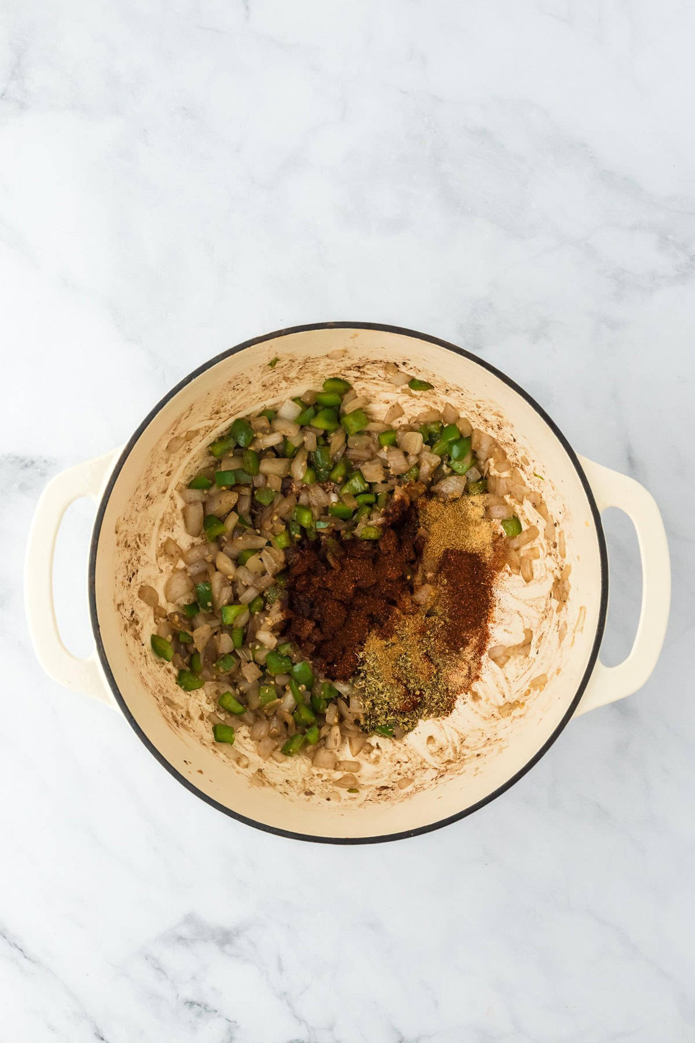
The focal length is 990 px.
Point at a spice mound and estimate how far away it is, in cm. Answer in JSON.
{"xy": [400, 607], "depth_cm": 56.8}
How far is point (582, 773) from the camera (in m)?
0.604
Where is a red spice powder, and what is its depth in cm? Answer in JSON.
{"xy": [348, 591], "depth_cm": 56.0}
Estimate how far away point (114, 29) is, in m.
0.591
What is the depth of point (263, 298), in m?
0.587
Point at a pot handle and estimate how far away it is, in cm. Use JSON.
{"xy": [651, 586], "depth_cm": 51.0}
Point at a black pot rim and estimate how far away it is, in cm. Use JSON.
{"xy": [426, 339], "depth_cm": 48.2}
